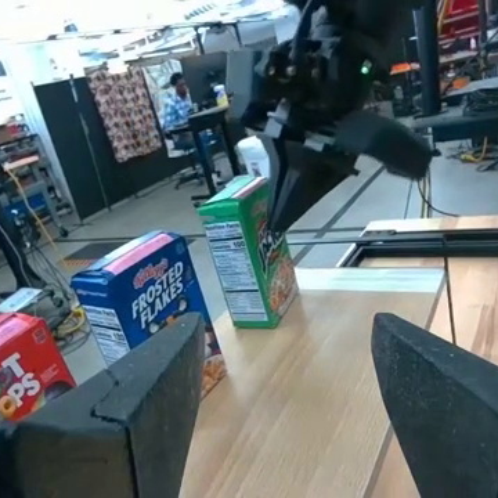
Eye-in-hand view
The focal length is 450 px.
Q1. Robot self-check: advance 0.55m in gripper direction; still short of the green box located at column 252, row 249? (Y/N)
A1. N

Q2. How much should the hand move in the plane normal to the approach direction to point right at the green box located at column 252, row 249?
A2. left by 0.008m and down by 0.070m

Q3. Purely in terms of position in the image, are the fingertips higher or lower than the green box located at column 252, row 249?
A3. lower

